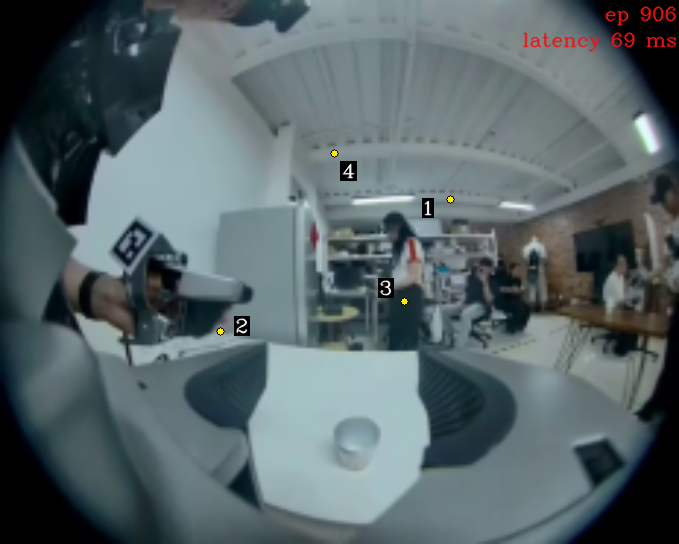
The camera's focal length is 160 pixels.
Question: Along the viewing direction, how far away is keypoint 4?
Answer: 1.96 meters.

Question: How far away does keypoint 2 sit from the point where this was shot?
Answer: 0.81 meters.

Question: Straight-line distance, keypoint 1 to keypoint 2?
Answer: 4.49 meters.

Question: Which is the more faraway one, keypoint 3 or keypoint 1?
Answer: Keypoint 1.

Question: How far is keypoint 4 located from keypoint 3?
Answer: 2.11 meters.

